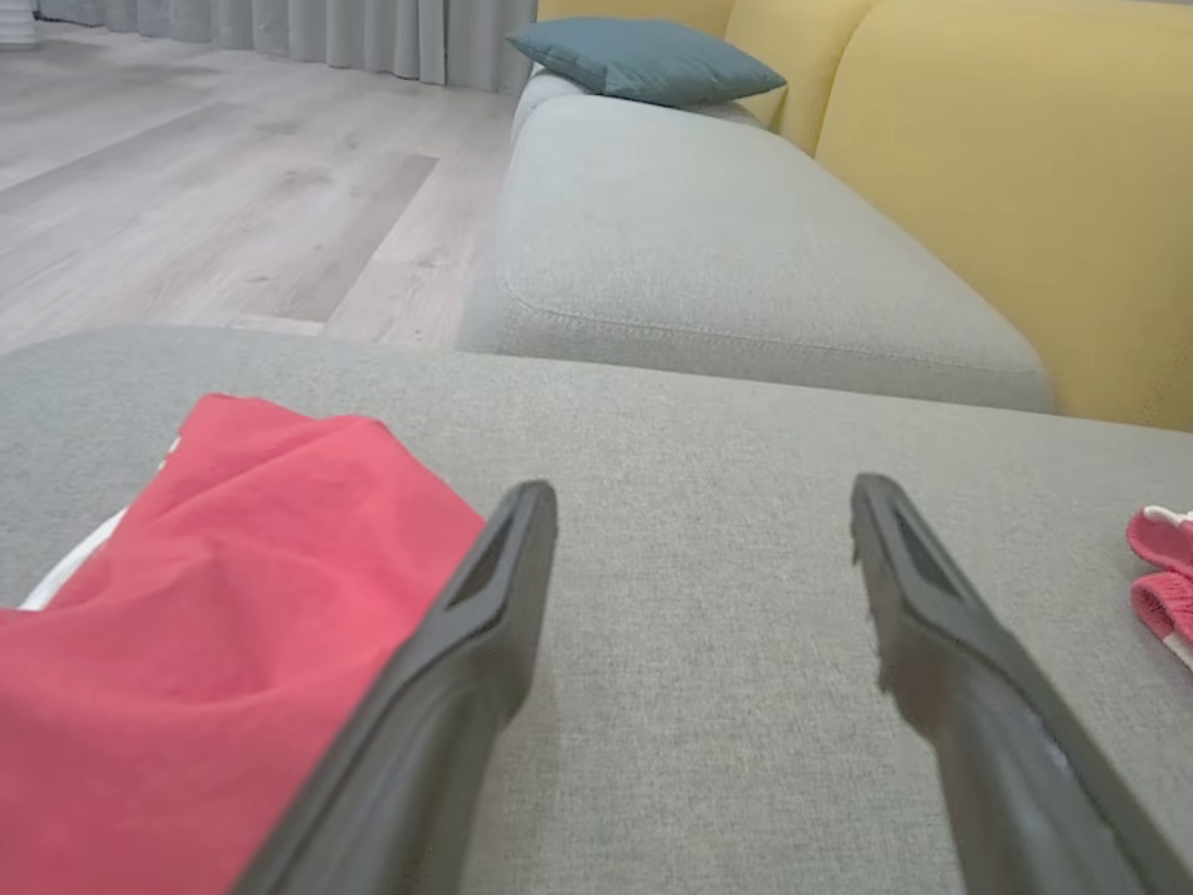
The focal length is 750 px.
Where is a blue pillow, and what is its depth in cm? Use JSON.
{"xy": [641, 60], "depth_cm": 156.3}
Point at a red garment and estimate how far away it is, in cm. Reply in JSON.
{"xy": [33, 805], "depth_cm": 13.7}
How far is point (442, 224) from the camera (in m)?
1.718
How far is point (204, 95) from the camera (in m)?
2.375
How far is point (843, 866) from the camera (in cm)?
20.5
